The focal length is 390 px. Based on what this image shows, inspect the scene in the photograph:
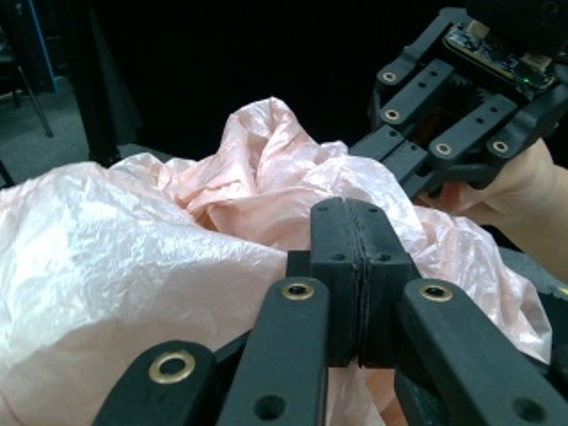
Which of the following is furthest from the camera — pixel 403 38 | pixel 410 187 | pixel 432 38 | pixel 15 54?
pixel 15 54

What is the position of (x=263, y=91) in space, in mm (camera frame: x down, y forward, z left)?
(-406, 1296, 66)

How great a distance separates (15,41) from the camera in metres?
1.96

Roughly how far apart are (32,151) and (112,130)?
1.985 ft

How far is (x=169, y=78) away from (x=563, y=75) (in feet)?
4.85

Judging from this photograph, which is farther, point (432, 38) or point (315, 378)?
point (432, 38)

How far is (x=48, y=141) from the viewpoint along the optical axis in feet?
6.67

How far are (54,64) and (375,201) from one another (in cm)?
267.9

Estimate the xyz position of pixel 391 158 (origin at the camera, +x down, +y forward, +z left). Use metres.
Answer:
(-0.021, 0.145, -0.041)

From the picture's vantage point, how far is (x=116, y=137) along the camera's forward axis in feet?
5.45

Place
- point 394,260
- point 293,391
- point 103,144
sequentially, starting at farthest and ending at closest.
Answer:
1. point 103,144
2. point 394,260
3. point 293,391

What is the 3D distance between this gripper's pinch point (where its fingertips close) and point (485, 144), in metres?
0.08

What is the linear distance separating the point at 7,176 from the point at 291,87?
1.03 metres

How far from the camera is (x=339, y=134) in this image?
1245 millimetres

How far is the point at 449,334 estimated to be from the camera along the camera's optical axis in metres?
0.06

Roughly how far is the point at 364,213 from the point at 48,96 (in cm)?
282.4

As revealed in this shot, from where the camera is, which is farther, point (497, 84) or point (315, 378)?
point (497, 84)

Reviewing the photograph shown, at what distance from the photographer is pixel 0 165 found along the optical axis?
138.4cm

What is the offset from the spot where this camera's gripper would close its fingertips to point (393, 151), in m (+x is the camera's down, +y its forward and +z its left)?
(-0.031, 0.035, -0.025)

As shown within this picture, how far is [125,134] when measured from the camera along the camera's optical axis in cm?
167.1

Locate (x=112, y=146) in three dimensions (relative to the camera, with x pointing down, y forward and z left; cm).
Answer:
(-28.0, 167.1, 71.6)

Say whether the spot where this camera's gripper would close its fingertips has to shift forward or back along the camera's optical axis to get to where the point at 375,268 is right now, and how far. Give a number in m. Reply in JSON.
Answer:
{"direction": "back", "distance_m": 0.031}

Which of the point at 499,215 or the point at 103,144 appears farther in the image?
the point at 103,144

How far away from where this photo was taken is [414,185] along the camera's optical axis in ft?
0.47

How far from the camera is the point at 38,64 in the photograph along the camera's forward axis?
2.17 metres

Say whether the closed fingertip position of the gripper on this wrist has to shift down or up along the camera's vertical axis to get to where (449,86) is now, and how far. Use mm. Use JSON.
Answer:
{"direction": "up", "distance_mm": 65}

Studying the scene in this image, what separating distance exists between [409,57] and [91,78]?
160.8 cm
